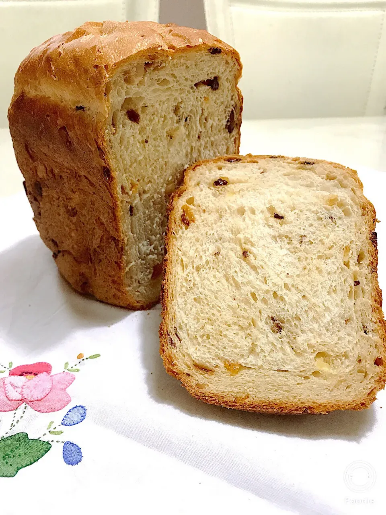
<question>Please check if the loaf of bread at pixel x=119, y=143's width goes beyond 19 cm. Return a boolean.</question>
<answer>False</answer>
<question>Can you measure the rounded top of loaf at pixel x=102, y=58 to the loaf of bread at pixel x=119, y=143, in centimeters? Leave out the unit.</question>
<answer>4.8</answer>
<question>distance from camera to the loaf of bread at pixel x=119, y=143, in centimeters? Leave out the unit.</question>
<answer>39.0</answer>
